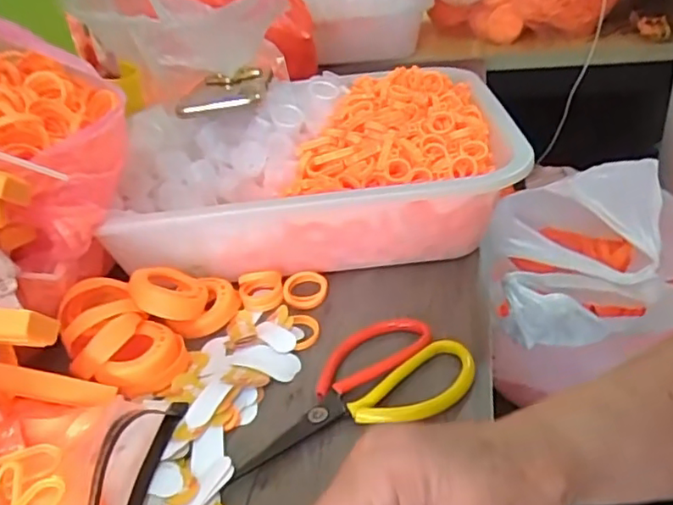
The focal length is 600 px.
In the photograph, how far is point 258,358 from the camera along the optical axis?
1.372 feet

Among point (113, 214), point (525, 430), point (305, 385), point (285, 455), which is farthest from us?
point (113, 214)

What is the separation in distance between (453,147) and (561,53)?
0.558m

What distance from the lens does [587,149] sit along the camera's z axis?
3.314 ft

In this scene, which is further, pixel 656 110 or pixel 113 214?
pixel 656 110

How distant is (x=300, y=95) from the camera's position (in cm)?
58.0

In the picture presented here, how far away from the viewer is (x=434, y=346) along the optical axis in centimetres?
40.6

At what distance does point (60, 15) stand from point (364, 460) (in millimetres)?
690

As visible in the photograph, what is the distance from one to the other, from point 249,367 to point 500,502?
244 mm

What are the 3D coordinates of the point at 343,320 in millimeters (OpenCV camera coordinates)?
(5, 52, 456)

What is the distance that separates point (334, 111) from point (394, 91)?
2.36 inches

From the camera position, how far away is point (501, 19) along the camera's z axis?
1.006m

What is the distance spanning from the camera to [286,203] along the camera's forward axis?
42.9 centimetres

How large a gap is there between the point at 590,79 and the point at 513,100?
0.117m

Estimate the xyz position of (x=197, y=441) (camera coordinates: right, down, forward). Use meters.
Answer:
(-0.084, 0.115, 0.363)

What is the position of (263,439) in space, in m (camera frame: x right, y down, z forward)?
(-0.045, 0.115, 0.367)

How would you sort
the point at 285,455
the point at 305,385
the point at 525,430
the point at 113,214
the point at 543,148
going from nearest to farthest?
1. the point at 525,430
2. the point at 285,455
3. the point at 305,385
4. the point at 113,214
5. the point at 543,148

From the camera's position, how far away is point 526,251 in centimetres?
59.3

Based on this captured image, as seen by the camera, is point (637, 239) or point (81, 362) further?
point (637, 239)

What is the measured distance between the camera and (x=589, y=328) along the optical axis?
0.517 meters

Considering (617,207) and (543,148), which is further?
(543,148)

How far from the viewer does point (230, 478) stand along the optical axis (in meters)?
0.335

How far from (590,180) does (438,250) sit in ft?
0.637
